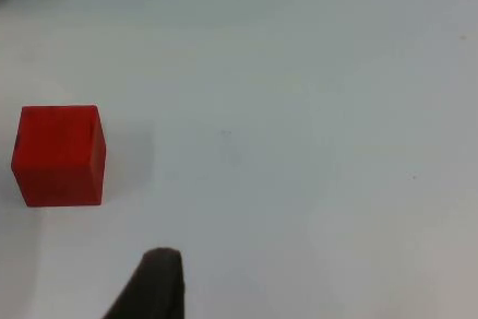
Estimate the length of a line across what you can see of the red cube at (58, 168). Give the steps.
Physical span ≈ 6.7 cm
Endpoints: (57, 106), (59, 206)
Span in pixels = sqrt((59 - 57)^2 + (206 - 106)^2) = 100 px
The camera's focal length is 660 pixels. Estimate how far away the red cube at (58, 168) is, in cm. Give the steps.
Depth = focal length * physical span / span in pixels = 660 * 6.7 / 100 = 44.2 cm
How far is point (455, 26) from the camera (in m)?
0.552
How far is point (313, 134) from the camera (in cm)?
48.1
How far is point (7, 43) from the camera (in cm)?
54.7
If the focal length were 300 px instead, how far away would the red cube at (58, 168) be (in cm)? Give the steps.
Depth = focal length * physical span / span in pixels = 300 * 6.7 / 100 = 20.1 cm
